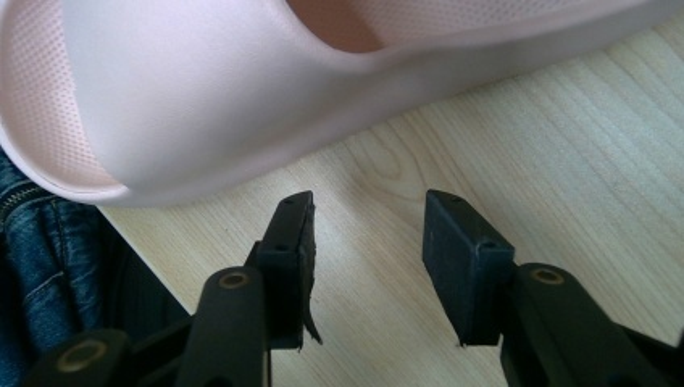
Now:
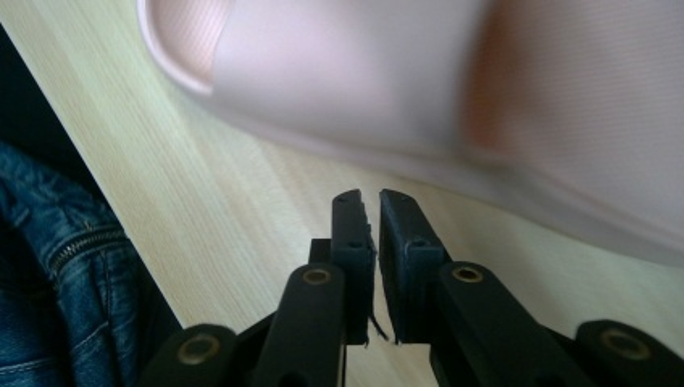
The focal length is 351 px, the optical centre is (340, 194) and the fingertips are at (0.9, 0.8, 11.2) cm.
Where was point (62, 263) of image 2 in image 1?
[7, 212]
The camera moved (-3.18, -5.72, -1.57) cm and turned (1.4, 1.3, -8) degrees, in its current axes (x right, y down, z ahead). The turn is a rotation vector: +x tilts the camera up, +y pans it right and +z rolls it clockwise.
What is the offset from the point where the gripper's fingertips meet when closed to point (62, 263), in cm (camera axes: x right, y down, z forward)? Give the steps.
Match in image 1: (7, 212)
Lens distortion: small
Without the rotation = (7, 212) rotated by (-1.4, -1.3, 8) degrees = (-8, 173)
Disparity in y = 173 - 263 = -90 px
Pixels from centre = 173 - 194 = -21 px
Depth = (focal length * move down - pixels from centre * move ahead) / disparity = (351 * (-5.72) - (-21) * (-1.57)) / (-90) = (-2007.72 - 32.97) / (-90) = -2040.69 / (-90) = 22.7 cm
Right of the camera ~ -18.2 cm
Down from the camera ~ 4.5 cm
From the fingertips = (right, down, depth) - fingertips = (-18.2, 4.5, 22.7) - (0.9, 0.8, 11.2) = (-19.1, 3.7, 11.5) cm
Between the fingers? no
